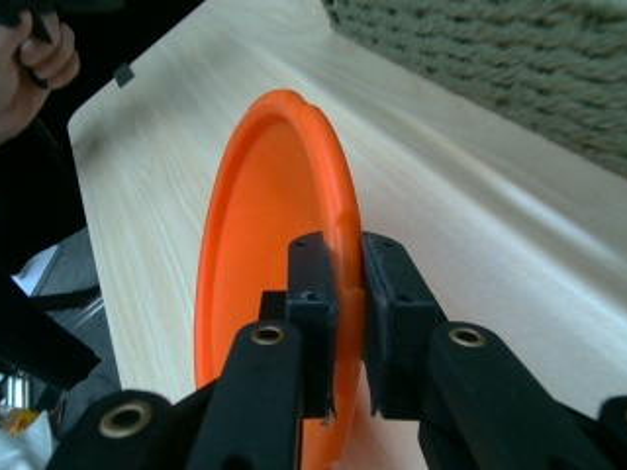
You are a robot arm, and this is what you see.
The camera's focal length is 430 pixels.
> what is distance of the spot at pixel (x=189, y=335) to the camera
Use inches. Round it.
9 inches
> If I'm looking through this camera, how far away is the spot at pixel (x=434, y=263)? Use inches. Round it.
8 inches
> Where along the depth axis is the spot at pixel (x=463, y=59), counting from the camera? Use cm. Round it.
21 centimeters
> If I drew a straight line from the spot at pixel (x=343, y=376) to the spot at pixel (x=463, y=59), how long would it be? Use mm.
181 millimeters
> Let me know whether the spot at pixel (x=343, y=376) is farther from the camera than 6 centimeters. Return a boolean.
True
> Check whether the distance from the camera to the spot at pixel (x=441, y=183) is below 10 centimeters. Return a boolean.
False
